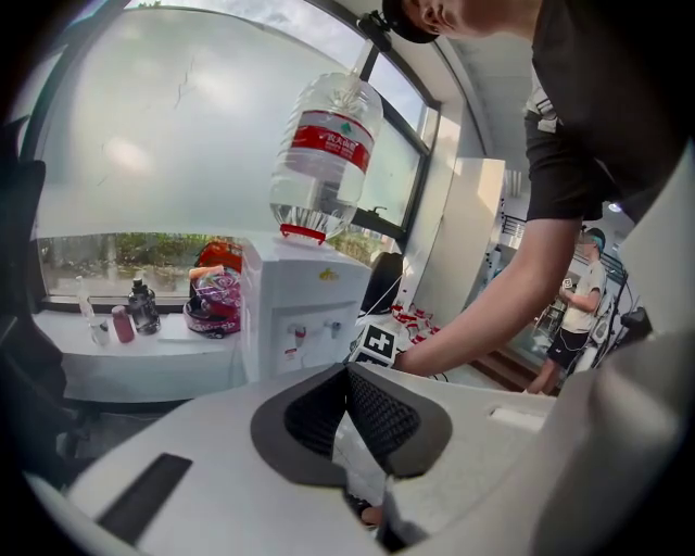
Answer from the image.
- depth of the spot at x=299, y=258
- Approx. 309 millimetres
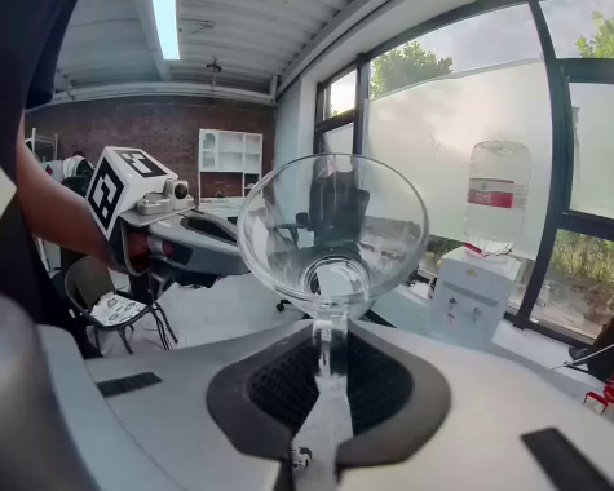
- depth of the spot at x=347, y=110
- Approx. 1895 millimetres
